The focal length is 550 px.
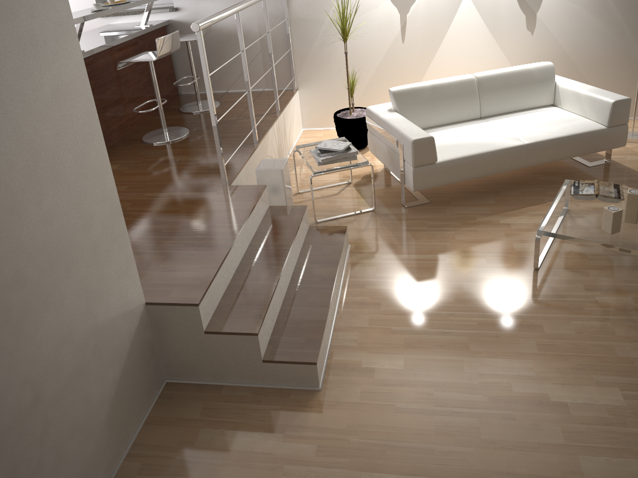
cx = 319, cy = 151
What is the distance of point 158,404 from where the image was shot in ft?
8.11

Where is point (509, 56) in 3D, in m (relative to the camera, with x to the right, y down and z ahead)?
(1.81, -0.91, 5.17)

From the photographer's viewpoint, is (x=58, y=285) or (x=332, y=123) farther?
(x=332, y=123)

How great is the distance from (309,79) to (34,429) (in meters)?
4.25

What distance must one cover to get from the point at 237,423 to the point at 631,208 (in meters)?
2.34

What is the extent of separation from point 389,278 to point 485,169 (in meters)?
1.20

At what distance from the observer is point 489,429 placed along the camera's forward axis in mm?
2190

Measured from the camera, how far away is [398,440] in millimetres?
2178

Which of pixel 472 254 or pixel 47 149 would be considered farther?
pixel 472 254

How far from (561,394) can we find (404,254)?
1.27 metres

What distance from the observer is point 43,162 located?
1.80m

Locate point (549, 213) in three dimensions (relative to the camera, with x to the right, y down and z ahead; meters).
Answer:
(1.36, 0.37, 3.22)

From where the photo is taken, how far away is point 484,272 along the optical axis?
3.16 m

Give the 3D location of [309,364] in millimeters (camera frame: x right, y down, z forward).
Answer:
(-43, 946, 2424)

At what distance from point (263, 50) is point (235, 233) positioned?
2.98 m

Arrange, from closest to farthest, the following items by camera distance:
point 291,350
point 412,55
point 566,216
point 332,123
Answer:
1. point 291,350
2. point 566,216
3. point 412,55
4. point 332,123

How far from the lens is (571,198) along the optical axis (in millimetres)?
3370

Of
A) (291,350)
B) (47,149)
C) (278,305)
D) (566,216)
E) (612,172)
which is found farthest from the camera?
(612,172)

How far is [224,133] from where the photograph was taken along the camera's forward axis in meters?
4.51

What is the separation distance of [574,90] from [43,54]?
12.8 ft

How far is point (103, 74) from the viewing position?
14.5 ft

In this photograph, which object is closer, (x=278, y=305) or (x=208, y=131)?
(x=278, y=305)

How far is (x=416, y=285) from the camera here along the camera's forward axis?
311 cm
